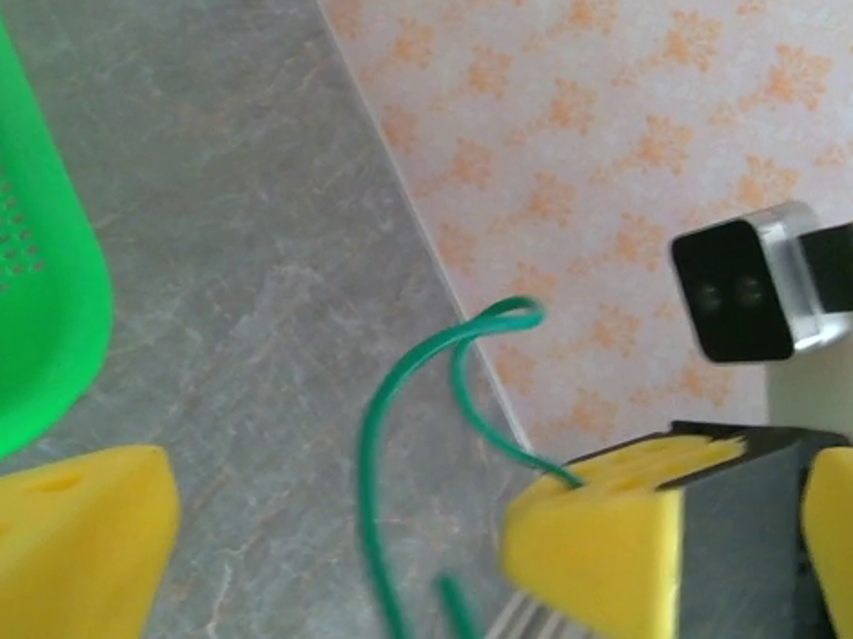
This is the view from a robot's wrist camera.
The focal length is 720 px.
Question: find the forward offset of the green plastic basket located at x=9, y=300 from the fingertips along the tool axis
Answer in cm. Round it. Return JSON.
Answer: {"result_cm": 18}

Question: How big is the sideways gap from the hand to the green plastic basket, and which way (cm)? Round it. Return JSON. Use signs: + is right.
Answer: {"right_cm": -20}

